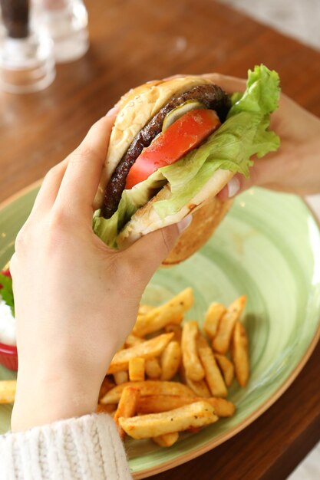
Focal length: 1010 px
(1) Give me the depth of the pile of french fries at column 176, row 369. I need it in m. Round it. Just the number.
Solution: 0.62
(2) Planning a pinch grasp on the hamburger at column 180, row 156: how wide is it (m)? Round it. Just the number.
Solution: 0.09
(3) How long is it, the hamburger at column 180, row 156 (m)? Round it. Just the number.
Solution: 0.14
